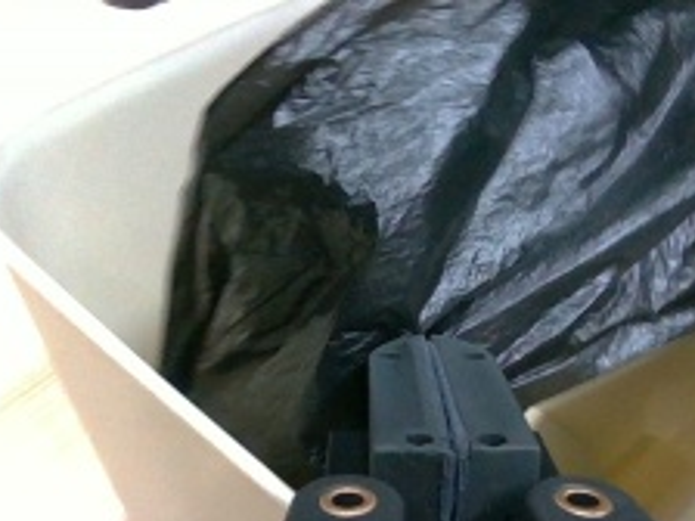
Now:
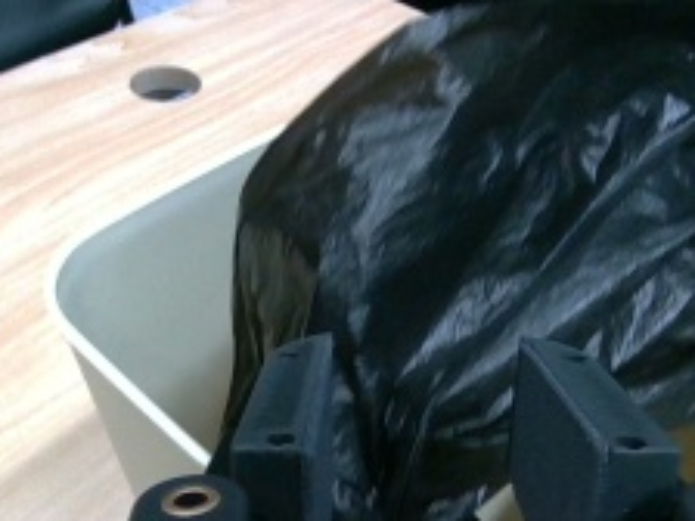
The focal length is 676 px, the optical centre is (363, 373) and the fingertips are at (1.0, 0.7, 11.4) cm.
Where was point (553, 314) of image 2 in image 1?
[586, 249]
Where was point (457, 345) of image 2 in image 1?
[474, 290]
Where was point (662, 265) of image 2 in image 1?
out of view
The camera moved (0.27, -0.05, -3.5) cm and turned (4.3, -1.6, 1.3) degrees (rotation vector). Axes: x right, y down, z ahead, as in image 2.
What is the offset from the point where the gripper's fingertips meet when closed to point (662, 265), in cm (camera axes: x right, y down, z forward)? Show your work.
Match in image 1: out of view, so can't triangulate
Estimated depth ≈ 16.7 cm
Right of the camera = (x - centre x) · depth / focal length = (662 - 363) · 16.7 / 676 = 7.4 cm
Down from the camera = (y - centre y) · depth / focal length = (265 - 373) · 16.7 / 676 = -2.7 cm
Offset = (right, down, depth) - fingertips = (7.4, -2.7, 16.7) - (1.0, 0.7, 11.4) = (6.4, -3.4, 5.3) cm
Would the fingertips close on that exact spot? no
